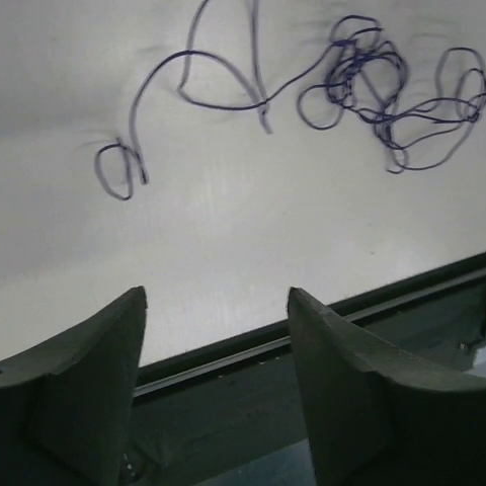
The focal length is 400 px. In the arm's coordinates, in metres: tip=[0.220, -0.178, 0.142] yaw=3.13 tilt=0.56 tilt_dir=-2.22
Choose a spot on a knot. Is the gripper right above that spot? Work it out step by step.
Knot: pixel (380, 89)
Going straight down, the gripper lands at: (148, 194)
Offset right in the image ≈ 0.170 m
Offset up in the image ≈ 0.061 m
Image right, in the arm's axes = (cos(yaw), sin(yaw)) = (cos(3.13), sin(3.13)) = (-1.000, 0.012)
Image up, in the arm's axes = (-sin(yaw), cos(yaw)) = (-0.012, -1.000)
Move = offset right × image right + offset up × image up = 0.170 × (-1.000, 0.012) + 0.061 × (-0.012, -1.000) = (-0.171, -0.059) m
Target = tip + move = (0.220, -0.178) + (-0.171, -0.059) = (0.049, -0.237) m
Distance to move = √((-0.171)² + (-0.059)²) = 0.181 m
Lined up (within 0.02 m)? 0.181 ≥ 0.02, so no
